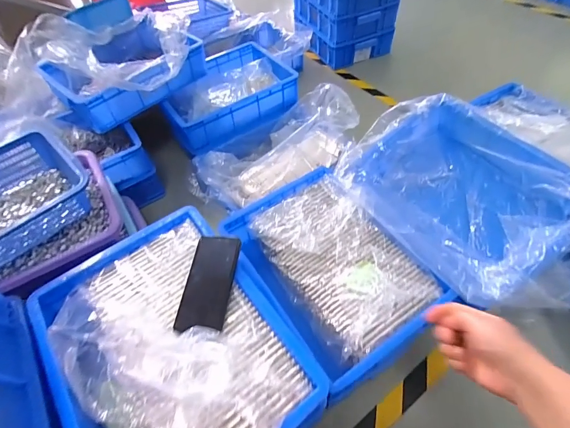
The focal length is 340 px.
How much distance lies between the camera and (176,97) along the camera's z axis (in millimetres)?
1085

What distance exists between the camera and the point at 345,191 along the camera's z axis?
0.78 metres

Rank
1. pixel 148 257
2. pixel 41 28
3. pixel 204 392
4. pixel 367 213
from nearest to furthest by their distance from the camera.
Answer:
pixel 204 392
pixel 148 257
pixel 367 213
pixel 41 28

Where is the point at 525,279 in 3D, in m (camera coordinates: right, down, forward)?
(0.408, 0.111, 0.570)

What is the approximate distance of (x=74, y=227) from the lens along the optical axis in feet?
2.22

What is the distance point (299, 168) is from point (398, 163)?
0.26 metres

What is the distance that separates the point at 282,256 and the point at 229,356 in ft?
0.91

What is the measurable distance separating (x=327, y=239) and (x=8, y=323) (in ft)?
1.82

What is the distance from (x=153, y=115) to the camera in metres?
1.17

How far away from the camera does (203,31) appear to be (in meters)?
1.50

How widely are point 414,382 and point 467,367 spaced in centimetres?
40.6

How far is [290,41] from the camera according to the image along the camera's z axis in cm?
137.6

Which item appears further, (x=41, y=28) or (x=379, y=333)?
(x=41, y=28)

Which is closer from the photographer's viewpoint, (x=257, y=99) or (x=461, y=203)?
(x=461, y=203)

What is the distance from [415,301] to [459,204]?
0.927 feet

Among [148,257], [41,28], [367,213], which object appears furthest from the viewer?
[41,28]

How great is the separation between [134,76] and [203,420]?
0.83m

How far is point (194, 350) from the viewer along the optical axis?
1.575ft

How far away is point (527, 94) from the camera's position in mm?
948

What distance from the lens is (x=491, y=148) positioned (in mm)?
730

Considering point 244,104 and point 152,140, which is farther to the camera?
point 152,140

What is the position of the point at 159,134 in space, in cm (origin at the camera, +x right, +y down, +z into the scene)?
(-45.1, -28.5, 120.6)

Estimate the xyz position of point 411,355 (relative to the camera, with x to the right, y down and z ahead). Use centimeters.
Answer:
(27.1, 30.2, 72.0)
